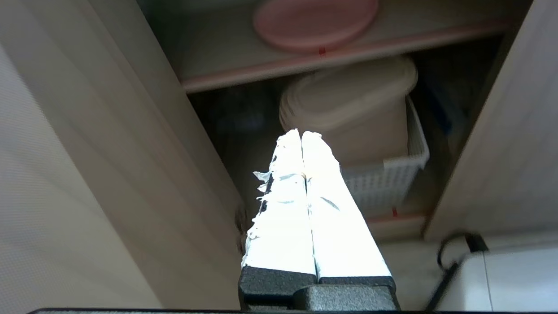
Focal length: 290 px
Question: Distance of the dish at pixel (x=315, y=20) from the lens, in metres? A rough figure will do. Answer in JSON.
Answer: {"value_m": 0.50}

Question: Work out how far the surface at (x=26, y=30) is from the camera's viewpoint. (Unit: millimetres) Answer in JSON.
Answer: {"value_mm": 199}

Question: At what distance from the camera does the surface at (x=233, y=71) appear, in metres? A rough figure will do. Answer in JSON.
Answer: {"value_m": 0.45}

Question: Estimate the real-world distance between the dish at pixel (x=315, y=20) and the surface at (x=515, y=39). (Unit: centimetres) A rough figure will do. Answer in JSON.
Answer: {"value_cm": 29}

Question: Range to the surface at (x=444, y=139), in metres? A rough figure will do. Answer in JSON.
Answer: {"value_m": 0.62}

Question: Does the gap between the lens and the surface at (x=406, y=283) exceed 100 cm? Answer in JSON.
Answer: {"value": false}

